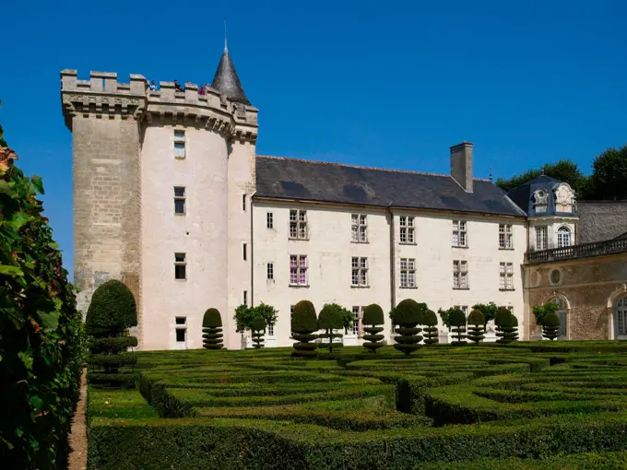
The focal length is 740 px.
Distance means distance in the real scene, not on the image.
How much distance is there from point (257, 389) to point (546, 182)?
36.9 metres

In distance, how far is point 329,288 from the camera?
38469 mm

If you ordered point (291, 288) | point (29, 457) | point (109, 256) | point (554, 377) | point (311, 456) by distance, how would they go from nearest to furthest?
point (29, 457)
point (311, 456)
point (554, 377)
point (109, 256)
point (291, 288)

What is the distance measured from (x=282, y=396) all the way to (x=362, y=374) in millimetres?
4478

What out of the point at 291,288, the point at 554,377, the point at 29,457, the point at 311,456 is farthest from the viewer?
the point at 291,288

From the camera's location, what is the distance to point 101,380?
54.5 feet

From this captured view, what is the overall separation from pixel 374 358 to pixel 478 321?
51.6 feet

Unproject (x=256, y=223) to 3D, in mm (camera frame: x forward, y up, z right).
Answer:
(36938, 574, -2824)

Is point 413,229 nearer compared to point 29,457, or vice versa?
point 29,457

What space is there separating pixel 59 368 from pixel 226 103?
2855 centimetres

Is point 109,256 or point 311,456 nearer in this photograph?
point 311,456

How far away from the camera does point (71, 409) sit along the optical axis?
12953 millimetres

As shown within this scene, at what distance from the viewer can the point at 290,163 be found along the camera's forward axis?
40.4 meters

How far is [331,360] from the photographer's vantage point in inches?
781

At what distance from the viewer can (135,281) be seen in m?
31.9

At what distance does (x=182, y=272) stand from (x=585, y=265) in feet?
70.8

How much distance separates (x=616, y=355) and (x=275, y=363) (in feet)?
30.4

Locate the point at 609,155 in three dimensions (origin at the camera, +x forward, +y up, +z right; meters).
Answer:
(54.97, 5.91, 21.97)

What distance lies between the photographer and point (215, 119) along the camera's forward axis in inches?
1341

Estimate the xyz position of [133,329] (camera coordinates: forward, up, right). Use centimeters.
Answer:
(3148, -401, -765)

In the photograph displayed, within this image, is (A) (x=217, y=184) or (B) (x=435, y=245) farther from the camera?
(B) (x=435, y=245)

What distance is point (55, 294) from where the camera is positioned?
8.44 meters

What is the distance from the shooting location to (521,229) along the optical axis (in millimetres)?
44062
